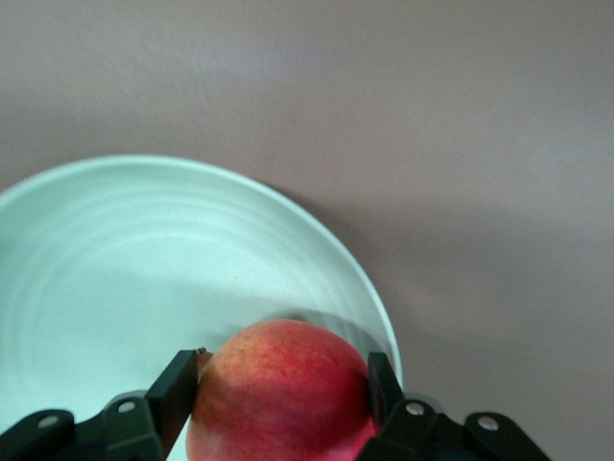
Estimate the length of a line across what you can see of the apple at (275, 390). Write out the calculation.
Physical size ≈ 6.3 cm
Opposite edges: (199, 390), (366, 390)
Size in pixels = 366 - 199 = 167 px
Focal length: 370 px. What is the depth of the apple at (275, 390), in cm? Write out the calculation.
Depth = focal length · physical size / size in pixels = 370 · 6.3 / 167 = 14.0 cm
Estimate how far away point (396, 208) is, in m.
0.180
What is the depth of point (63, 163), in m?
0.177
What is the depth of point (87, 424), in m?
0.111
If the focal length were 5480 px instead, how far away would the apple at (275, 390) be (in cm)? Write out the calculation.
Depth = focal length · physical size / size in pixels = 5480 · 6.3 / 167 = 206.7 cm
